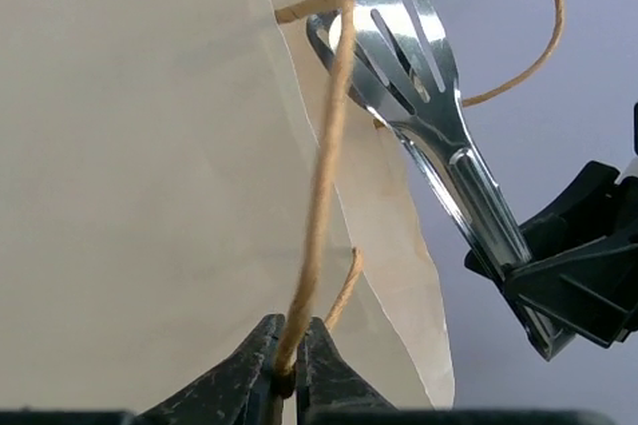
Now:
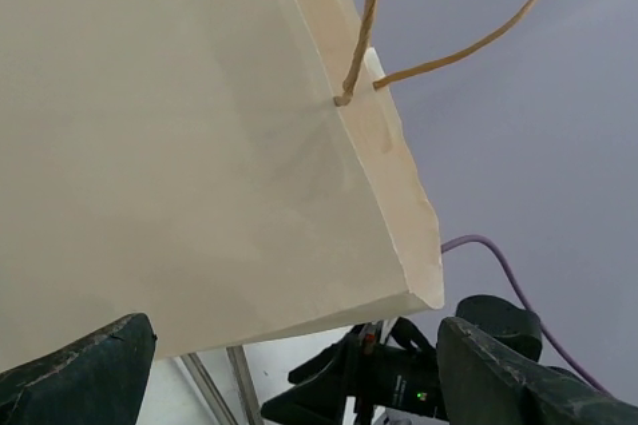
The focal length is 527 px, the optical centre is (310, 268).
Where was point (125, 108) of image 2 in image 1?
[88, 215]
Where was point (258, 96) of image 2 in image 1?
[273, 213]
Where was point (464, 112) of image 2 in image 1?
hidden
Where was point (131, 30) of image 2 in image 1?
[90, 119]
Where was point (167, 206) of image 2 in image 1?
[155, 325]
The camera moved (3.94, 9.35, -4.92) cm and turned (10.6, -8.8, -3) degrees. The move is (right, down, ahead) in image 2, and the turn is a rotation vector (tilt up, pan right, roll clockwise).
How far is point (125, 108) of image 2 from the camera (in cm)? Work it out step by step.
In image 1: (88, 215)
Lens distortion: small
Corrected for the turn = (88, 215) rotated by (-10.6, 8.8, 3) degrees = (179, 304)
Disparity in y = 304 - 108 = 196 px
Pixels from centre = 304 - 268 = 36 px
Depth = (focal length · move down - pixels from centre · move ahead) / disparity = (527 · 9.35 - 36 · (-4.92)) / 196 = (4927.45 - (-177.12)) / 196 = 5104.57 / 196 = 26.0 cm
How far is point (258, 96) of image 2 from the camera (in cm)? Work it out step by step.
In image 1: (273, 213)
Lens distortion: small
Corrected for the turn = (273, 213) rotated by (-10.6, 8.8, 3) degrees = (355, 311)
Disparity in y = 311 - 96 = 215 px
Pixels from centre = 311 - 268 = 43 px
Depth = (focal length · move down - pixels from centre · move ahead) / disparity = (527 · 9.35 - 43 · (-4.92)) / 215 = (4927.45 - (-211.56)) / 215 = 5139.01 / 215 = 23.9 cm
